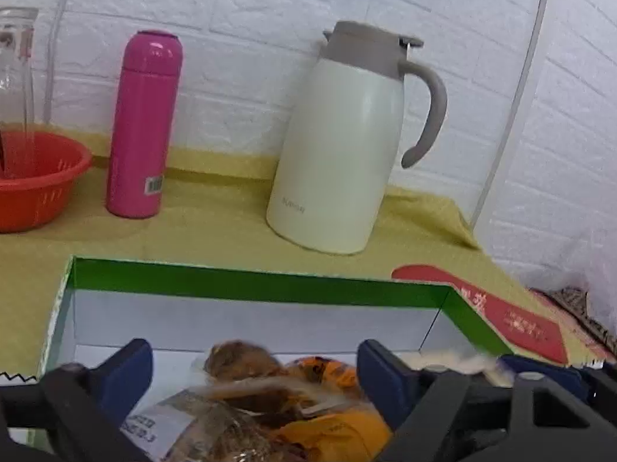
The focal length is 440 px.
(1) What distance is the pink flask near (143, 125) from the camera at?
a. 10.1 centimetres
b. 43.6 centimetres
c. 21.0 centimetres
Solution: b
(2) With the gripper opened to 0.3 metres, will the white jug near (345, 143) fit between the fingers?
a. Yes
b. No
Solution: a
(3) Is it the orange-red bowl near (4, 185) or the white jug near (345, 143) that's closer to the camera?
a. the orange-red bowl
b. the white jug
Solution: a
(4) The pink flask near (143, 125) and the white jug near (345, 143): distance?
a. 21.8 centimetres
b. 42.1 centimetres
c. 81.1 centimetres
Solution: a
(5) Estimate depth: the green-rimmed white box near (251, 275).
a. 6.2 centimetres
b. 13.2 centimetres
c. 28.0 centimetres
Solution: c
